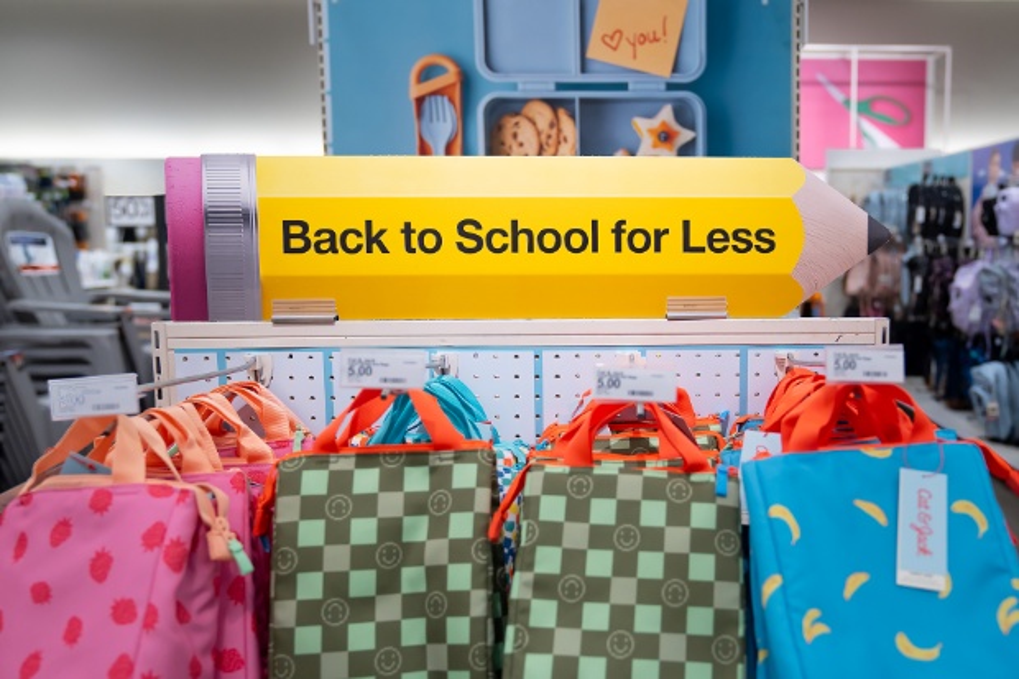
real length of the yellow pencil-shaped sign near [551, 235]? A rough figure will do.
33 in.
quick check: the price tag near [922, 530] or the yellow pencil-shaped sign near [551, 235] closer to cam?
The price tag.
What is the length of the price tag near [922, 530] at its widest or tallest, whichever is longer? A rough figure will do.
4 in.
